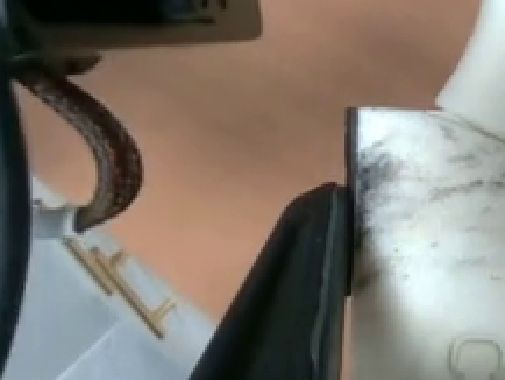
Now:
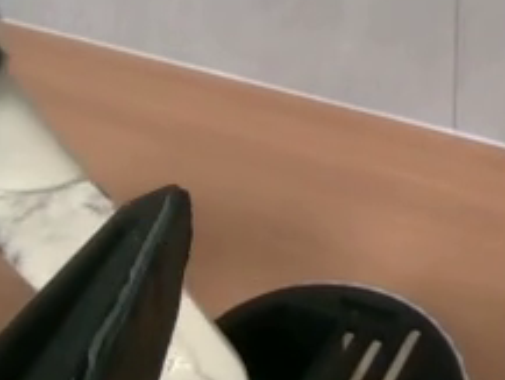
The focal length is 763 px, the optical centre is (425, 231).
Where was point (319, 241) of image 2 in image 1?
out of view
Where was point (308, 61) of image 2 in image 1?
out of view
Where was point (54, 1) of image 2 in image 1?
out of view
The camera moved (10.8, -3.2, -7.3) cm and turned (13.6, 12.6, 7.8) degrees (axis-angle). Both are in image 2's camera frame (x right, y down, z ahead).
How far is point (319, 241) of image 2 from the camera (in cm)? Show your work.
Match in image 1: out of view, so can't triangulate
Depth by eye ~ 71.0 cm
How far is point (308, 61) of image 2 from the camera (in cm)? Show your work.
Match in image 1: out of view, so can't triangulate
Depth by eye ~ 78.0 cm
